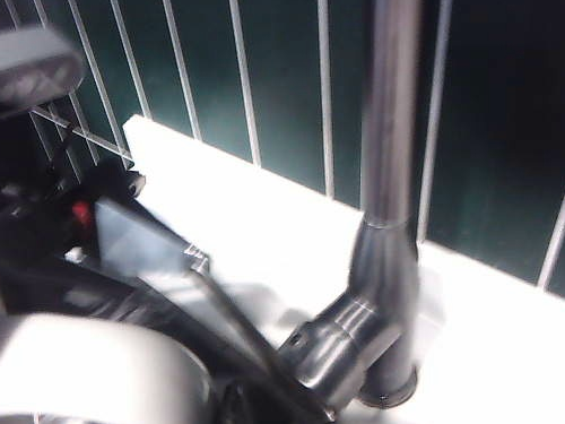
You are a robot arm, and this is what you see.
Which of the spot at pixel (478, 319) and the spot at pixel (123, 28) is at the front, depth-wise? Answer: the spot at pixel (478, 319)
Determine the additional camera distance of the spot at pixel (532, 295) over the spot at pixel (41, 227). Roughly is fine. Answer: 6 cm
Tell me the distance between the spot at pixel (478, 319) and the spot at pixel (123, 28). Roughly is fine. Answer: 37 cm
Camera distance of the spot at pixel (336, 158)? Roughly is fine. Answer: 36 cm
